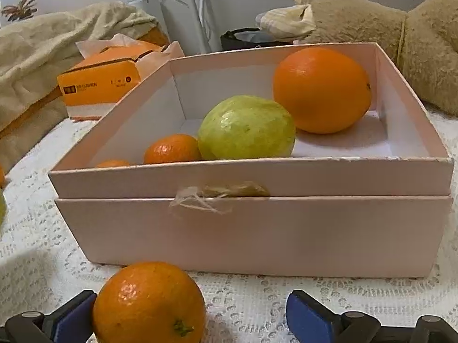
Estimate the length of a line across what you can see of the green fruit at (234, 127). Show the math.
Actual span ≈ 6.1 cm
Endpoints: (198, 129), (294, 125)
Span in pixels = √((294 - 198)² + (129 - 125)²) = 96 px
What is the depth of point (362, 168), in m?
0.122
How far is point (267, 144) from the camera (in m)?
0.201
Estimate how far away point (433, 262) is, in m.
0.136
